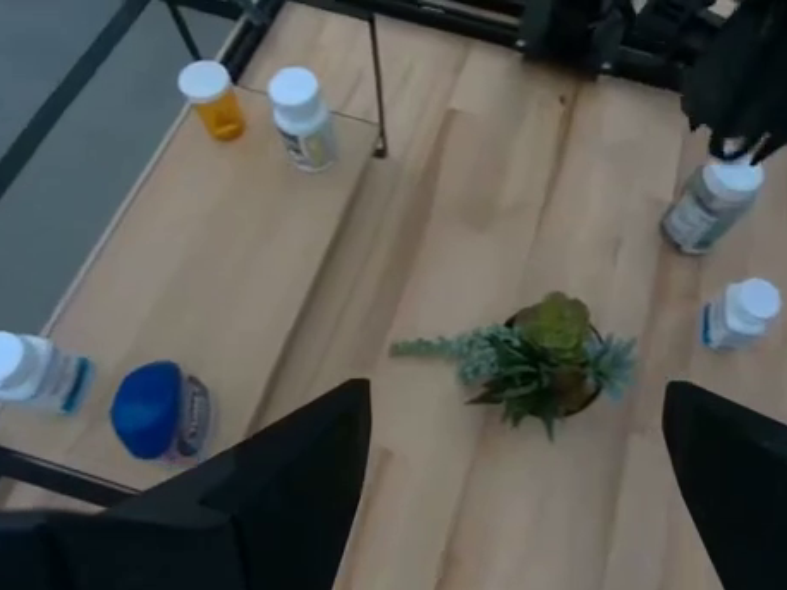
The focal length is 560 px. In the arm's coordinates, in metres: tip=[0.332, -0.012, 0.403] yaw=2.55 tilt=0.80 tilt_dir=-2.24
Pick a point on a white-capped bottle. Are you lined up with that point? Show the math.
White-capped bottle: pixel (28, 372)
Spot straight below the gripper: (455, 545)
Gap right in the picture ≈ -0.313 m
Gap up in the picture ≈ 0.108 m
Picture right, in the arm's axes = (cos(yaw), sin(yaw)) = (cos(2.55), sin(2.55)) = (-0.830, 0.558)
Picture up, in the arm's axes = (-sin(yaw), cos(yaw)) = (-0.558, -0.830)
Move = gap right × picture right + gap up × picture up = -0.313 × (-0.830, 0.558) + 0.108 × (-0.558, -0.830) = (0.200, -0.264) m
New position = tip + move = (0.332, -0.012) + (0.200, -0.264) = (0.532, -0.276) m
Distance to move = √(0.200² + (-0.264)²) = 0.331 m
Lined up (within 0.02 m)? 0.331 ≥ 0.02, so no
